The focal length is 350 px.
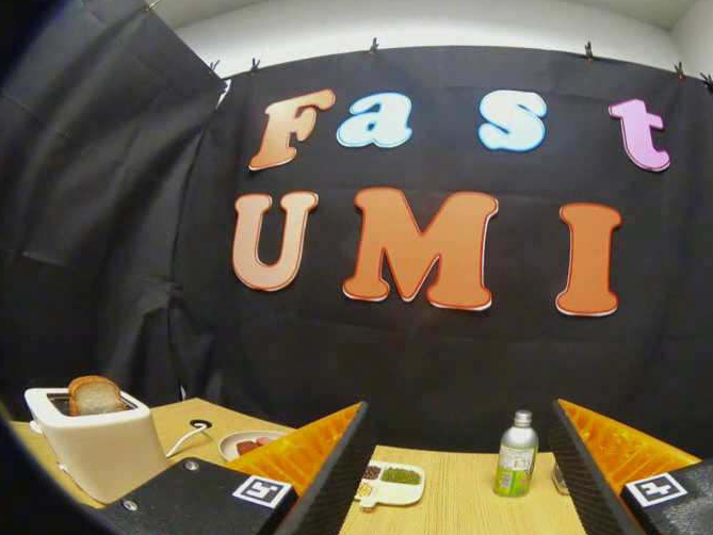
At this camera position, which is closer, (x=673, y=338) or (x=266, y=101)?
(x=673, y=338)

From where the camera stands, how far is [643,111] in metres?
0.678

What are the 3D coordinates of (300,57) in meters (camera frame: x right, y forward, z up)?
(-0.365, 1.391, 1.125)

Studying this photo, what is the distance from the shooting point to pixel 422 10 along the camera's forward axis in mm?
1296

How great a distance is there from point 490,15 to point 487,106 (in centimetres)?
96.3

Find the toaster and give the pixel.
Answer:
(93, 447)

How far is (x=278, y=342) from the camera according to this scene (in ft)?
3.190

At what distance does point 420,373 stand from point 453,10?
1840 mm

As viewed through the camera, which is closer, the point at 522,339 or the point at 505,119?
the point at 522,339

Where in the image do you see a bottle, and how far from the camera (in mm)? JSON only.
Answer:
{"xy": [517, 455], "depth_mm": 404}

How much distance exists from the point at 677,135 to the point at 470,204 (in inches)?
27.60

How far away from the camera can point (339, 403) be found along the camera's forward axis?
0.856m

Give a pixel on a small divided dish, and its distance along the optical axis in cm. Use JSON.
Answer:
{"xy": [393, 483], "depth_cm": 48.4}

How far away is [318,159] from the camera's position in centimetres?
102.3

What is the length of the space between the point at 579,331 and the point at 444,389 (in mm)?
349

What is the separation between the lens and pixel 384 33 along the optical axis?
1.302 m

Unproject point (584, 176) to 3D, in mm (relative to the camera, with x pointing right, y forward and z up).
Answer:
(557, 715, 272)

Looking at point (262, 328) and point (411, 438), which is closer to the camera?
point (411, 438)

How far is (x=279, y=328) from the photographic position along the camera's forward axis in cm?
97.8

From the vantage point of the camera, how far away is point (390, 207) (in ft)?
2.902
